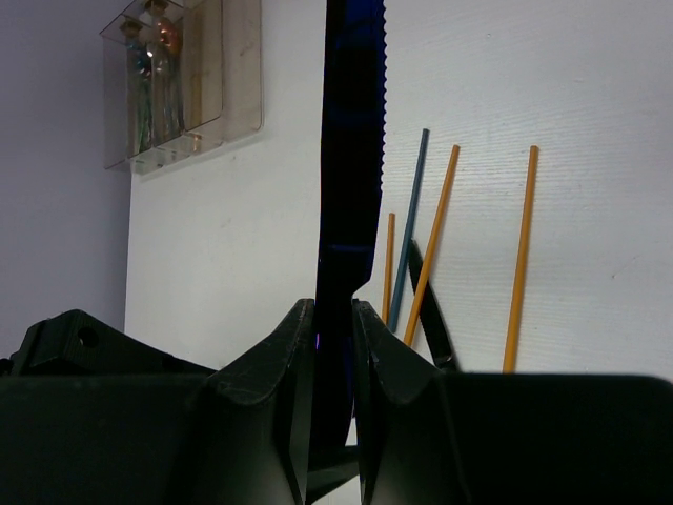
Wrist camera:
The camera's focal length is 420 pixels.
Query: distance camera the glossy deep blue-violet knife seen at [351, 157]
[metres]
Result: 0.119 metres
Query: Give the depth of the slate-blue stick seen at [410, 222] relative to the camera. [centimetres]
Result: 37.1 centimetres
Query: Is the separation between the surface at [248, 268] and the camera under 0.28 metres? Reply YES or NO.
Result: NO
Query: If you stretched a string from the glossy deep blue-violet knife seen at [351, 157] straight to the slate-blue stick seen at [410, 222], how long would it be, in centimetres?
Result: 26.0 centimetres
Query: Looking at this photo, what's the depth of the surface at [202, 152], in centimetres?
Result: 58.0 centimetres
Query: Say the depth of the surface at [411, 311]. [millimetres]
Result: 360 millimetres
